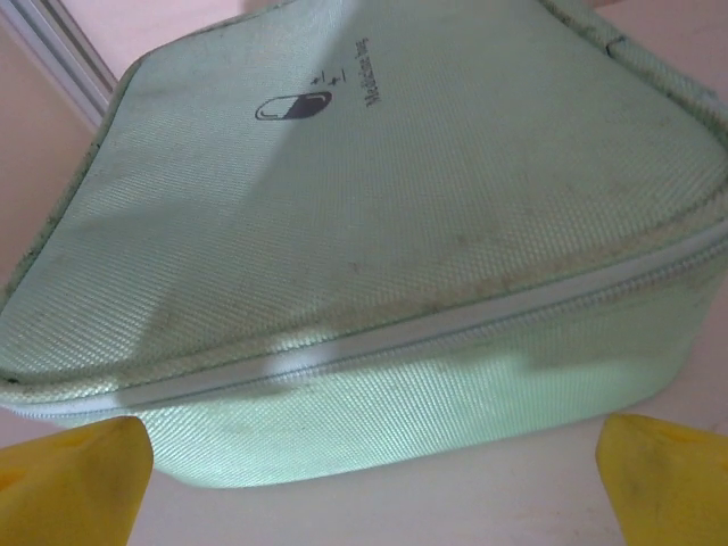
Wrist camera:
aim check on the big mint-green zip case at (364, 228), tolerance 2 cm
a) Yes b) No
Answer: b) No
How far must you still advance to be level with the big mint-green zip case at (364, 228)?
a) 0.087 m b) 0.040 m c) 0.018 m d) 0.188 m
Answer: b) 0.040 m
